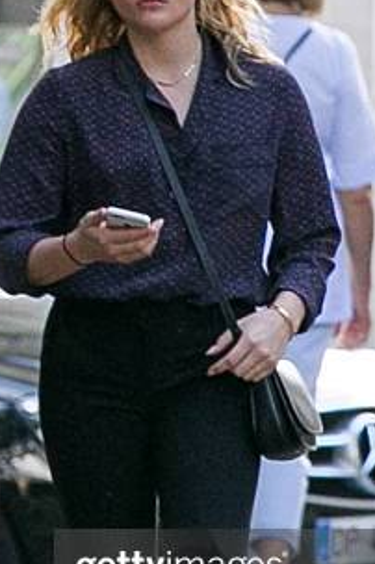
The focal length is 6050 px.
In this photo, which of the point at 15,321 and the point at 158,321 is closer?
the point at 158,321

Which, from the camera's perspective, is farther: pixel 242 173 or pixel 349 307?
pixel 349 307

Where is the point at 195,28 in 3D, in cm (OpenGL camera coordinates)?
(1, 43, -1031)

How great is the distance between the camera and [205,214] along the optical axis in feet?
33.1

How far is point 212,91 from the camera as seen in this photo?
10.2 m

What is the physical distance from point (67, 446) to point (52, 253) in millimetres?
391

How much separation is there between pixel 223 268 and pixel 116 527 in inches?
18.8

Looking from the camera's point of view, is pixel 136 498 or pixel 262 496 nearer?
pixel 136 498

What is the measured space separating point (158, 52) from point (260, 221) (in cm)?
34

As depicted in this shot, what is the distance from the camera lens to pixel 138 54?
1026 centimetres

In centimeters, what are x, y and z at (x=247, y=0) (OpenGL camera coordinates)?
(10, 49, -1053)

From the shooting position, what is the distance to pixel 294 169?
10287 mm

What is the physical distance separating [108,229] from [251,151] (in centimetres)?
74

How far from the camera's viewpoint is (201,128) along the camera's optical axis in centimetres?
1013

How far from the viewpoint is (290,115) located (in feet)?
33.7

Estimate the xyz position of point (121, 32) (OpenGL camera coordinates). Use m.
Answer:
(-0.11, 0.43, -10.34)

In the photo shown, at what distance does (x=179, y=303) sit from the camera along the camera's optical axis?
1007cm

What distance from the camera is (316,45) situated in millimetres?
17277

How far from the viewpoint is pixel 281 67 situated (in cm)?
1035

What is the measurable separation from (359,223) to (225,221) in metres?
7.50

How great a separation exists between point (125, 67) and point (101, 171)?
213 mm
